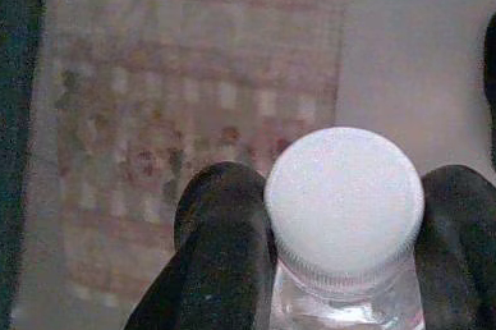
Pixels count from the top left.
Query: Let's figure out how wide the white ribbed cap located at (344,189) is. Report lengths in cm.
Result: About 2.6 cm, judging by the image.
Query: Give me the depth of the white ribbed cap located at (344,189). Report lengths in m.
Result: I'd estimate 0.090 m.
